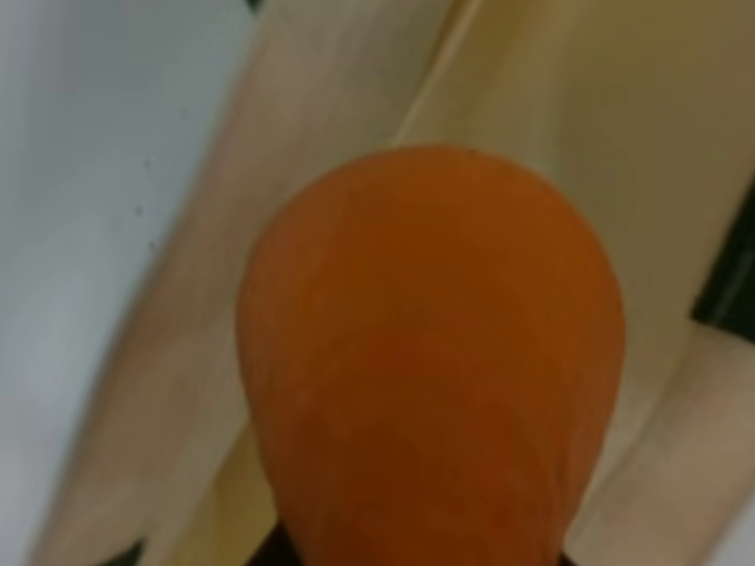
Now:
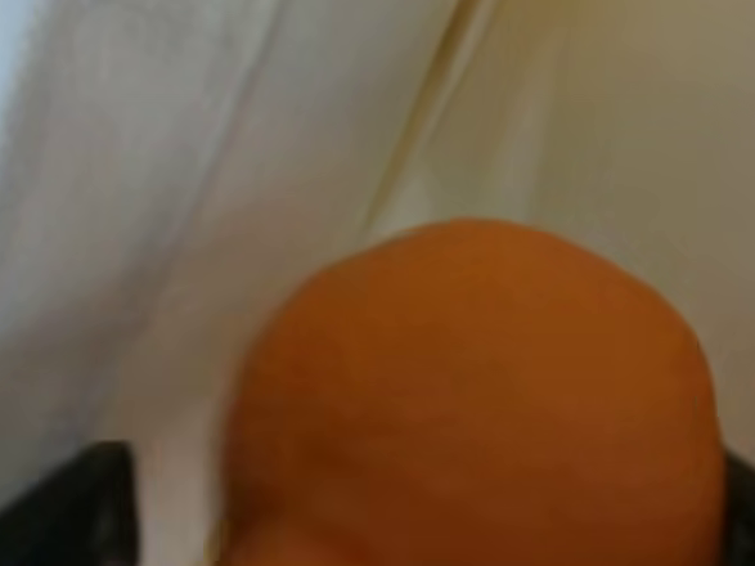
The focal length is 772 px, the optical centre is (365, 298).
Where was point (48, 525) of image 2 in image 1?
on the gripper
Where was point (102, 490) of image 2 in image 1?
on the gripper
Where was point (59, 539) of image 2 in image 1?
on the gripper
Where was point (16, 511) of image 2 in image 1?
on the gripper
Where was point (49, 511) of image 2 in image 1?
on the gripper
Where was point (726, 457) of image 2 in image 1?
on the gripper
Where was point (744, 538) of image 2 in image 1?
on the gripper
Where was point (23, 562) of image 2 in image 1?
on the gripper
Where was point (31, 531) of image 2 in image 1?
on the gripper
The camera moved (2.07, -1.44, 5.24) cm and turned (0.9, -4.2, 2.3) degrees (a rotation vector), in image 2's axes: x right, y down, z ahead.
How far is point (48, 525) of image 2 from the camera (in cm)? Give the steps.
Same point in image 1: it moves with the camera, so can't triangulate
Depth ~ 9.9 cm
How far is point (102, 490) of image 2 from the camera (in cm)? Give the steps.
Same point in image 1: it moves with the camera, so can't triangulate
Depth ~ 11.8 cm
